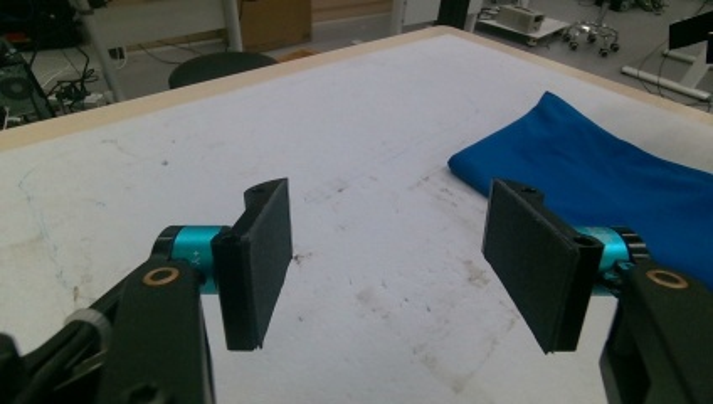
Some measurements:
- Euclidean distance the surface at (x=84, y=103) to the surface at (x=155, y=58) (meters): 0.603
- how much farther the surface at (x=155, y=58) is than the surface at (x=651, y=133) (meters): 1.603
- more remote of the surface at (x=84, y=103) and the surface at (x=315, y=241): surface at (x=84, y=103)
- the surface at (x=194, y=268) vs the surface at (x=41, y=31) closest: surface at (x=194, y=268)
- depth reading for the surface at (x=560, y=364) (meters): 0.198
